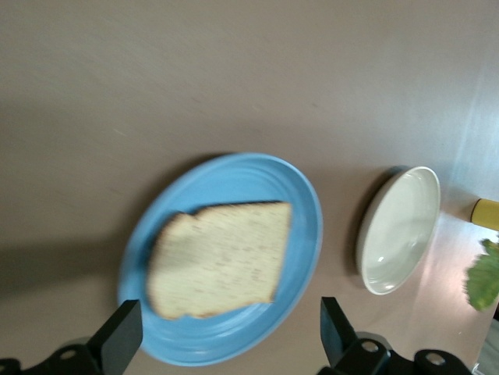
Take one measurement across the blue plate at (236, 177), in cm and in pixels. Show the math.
Physical span: about 19.7 cm
Edge pixels: (143, 349), (296, 170)
Span in the image = sqrt((296 - 143)^2 + (349 - 170)^2) = 235 px
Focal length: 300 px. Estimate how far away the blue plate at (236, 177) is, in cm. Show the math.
Distance = focal length * physical span / span in the image = 300 * 19.7 / 235 = 25.1 cm
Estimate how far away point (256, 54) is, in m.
0.253
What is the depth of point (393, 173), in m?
0.431
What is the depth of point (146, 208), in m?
0.233
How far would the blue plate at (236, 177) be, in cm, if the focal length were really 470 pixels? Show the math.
Distance = focal length * physical span / span in the image = 470 * 19.7 / 235 = 39.4 cm
